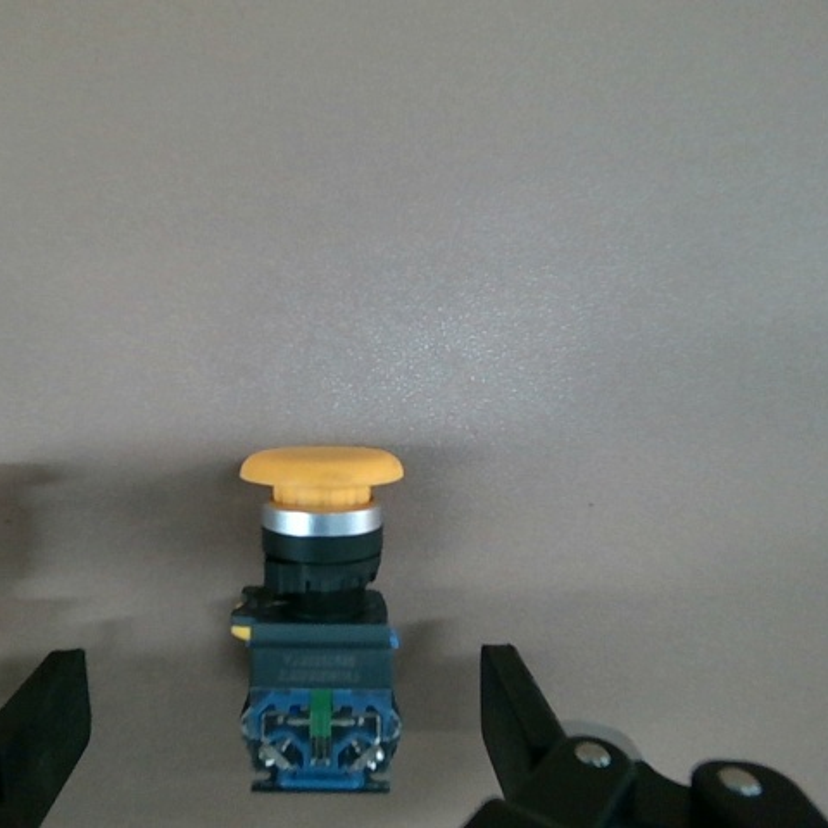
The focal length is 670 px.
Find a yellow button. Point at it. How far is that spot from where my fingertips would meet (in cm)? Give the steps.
Where the fingertips would meet: pixel (284, 659), depth ≈ 16.4 cm
Yellow button: pixel (321, 478), depth ≈ 16.1 cm
Ahead = object depth - fingertip depth = 16.1 - 16.4 = -0.3 cm
Right of the fingertips ≈ 0.9 cm
Down from the fingertips ≈ -4.5 cm
Straight-line distance = √(ahead² + right² + down²) = √((-0.3)² + 0.9² + (-4.5)²) = 4.6 cm
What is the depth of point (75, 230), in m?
0.180
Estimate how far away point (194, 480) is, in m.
0.180
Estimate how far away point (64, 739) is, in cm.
13.7
